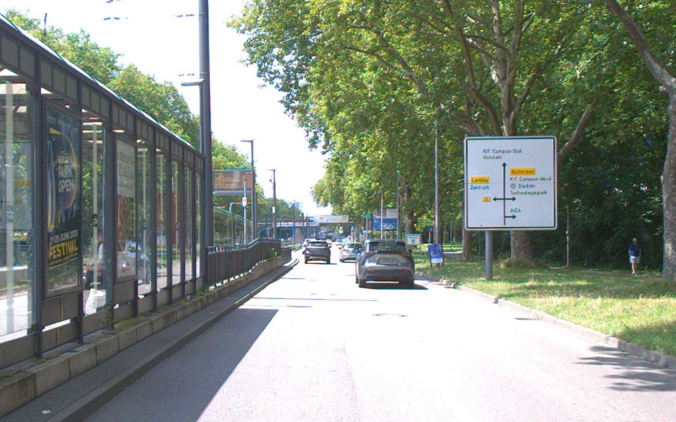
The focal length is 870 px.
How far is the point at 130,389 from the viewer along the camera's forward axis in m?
8.56

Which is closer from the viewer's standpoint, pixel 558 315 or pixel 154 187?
pixel 154 187

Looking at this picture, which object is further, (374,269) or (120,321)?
(374,269)

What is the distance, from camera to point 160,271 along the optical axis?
45.3 feet

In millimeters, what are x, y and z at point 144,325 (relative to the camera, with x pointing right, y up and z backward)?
(-2611, -1476, -11629)

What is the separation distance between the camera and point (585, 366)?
11.1m

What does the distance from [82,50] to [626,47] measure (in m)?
56.7

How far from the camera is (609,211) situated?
53456mm

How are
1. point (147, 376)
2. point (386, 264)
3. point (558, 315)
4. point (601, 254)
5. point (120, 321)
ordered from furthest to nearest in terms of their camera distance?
point (601, 254)
point (386, 264)
point (558, 315)
point (120, 321)
point (147, 376)

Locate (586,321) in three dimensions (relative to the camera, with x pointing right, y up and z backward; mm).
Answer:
(4423, -1897, -15536)

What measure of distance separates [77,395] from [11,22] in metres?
3.38

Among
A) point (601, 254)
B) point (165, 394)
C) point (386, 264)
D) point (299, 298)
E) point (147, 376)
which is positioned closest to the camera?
point (165, 394)

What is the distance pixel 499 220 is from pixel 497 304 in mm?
10287

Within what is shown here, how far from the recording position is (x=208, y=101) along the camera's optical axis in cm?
2271

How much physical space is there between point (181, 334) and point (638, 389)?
6385mm

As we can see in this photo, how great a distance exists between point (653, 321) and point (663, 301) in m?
4.44

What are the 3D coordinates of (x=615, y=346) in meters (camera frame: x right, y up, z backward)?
(4.20, -1.96, -13.21)

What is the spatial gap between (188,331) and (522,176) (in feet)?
67.2

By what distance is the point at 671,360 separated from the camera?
11.4m

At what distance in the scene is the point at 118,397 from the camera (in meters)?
8.03

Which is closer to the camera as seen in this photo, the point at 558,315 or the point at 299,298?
the point at 558,315

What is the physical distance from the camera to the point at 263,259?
3486 centimetres

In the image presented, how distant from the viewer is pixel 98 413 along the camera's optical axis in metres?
7.40
